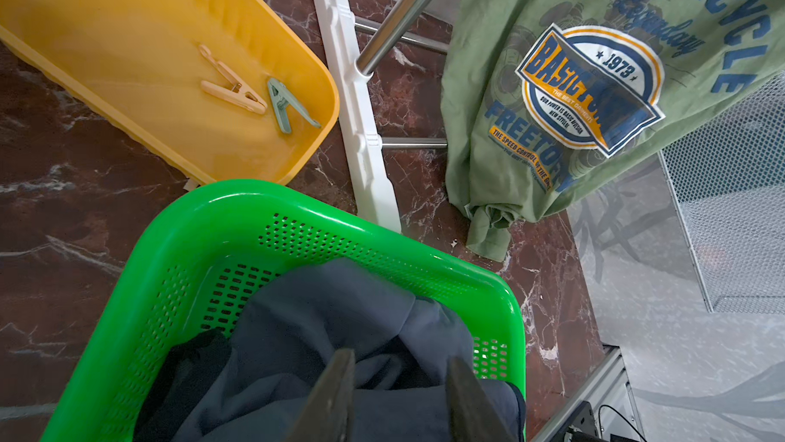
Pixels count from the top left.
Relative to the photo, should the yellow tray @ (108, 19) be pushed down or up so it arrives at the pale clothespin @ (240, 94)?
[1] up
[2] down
2

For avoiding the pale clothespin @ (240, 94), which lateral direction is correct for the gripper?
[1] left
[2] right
2

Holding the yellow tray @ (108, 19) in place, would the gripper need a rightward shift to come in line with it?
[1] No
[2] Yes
1

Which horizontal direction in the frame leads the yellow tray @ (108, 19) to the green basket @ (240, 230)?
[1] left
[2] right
2

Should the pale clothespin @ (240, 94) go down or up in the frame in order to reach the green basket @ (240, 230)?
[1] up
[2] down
2

